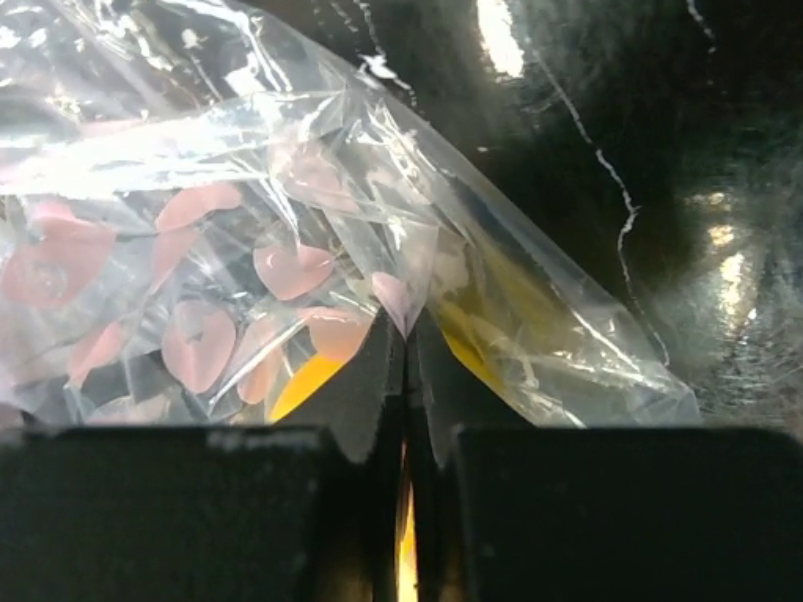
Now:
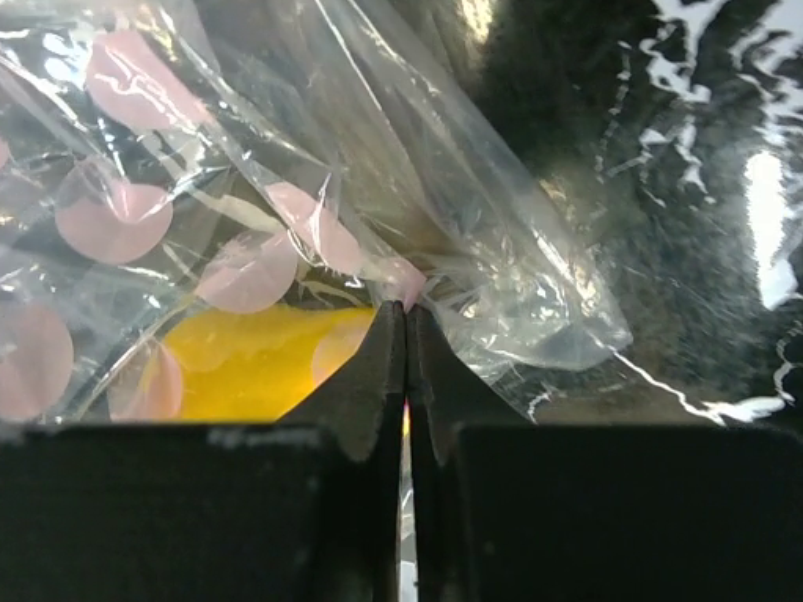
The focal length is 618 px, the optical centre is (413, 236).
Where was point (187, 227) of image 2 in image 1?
hidden
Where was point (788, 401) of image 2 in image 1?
out of view
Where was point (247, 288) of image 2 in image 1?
hidden
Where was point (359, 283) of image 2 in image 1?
hidden
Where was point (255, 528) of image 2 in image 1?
on the gripper
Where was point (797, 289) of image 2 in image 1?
out of view
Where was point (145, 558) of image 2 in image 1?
on the gripper
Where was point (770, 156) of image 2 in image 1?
out of view
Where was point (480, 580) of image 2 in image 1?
on the gripper
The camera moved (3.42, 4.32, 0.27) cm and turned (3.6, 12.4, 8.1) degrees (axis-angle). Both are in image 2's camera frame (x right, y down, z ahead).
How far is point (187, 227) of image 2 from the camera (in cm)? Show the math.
Same point in image 1: hidden, so can't triangulate
Depth ≈ 15.9 cm
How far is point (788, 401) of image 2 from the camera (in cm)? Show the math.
Same point in image 1: out of view, so can't triangulate
Depth ≈ 15.3 cm
